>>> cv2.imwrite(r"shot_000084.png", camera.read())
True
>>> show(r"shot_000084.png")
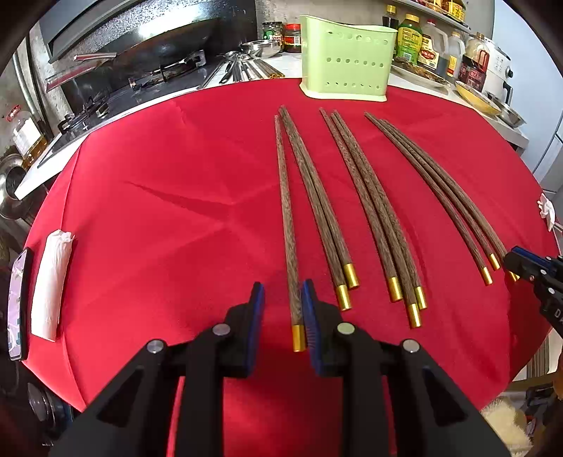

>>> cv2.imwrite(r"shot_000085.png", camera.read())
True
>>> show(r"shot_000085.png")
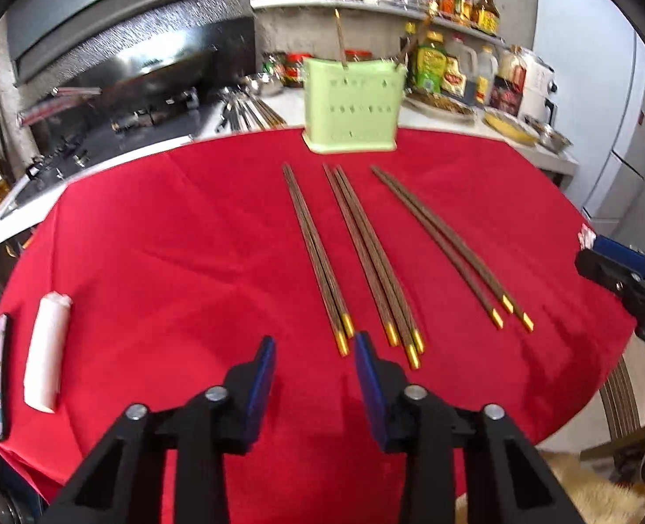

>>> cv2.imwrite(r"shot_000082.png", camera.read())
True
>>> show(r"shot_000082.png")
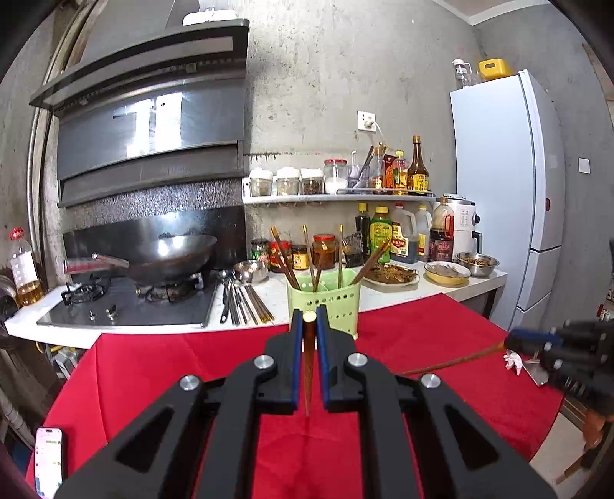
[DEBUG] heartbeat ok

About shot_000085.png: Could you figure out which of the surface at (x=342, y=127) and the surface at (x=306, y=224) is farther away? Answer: It's the surface at (x=342, y=127).
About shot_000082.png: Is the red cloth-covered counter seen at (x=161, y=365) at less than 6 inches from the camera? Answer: Nope.
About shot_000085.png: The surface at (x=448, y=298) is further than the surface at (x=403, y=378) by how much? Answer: by 4.9 inches
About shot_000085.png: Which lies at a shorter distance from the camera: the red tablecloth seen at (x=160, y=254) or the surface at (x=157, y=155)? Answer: That would be the red tablecloth seen at (x=160, y=254).
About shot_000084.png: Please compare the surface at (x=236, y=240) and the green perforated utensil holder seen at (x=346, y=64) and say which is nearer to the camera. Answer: Closer: the surface at (x=236, y=240)
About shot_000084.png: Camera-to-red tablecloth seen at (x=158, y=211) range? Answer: I'd say 6.8 inches.
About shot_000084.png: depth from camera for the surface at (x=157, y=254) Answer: It's 5.9 inches away.
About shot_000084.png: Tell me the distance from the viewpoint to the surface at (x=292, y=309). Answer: Around 4.9 inches.
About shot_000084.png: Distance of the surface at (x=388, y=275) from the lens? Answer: 5.1 inches.
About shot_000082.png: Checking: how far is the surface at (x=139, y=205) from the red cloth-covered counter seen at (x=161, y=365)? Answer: Just about 27.2 inches.
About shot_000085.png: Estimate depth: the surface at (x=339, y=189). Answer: 12.1 inches.
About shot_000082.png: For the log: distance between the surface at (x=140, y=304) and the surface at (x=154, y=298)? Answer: I'd say 2.0 inches.
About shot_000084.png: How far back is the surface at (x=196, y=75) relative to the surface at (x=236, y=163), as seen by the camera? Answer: It's 8.2 inches deeper.
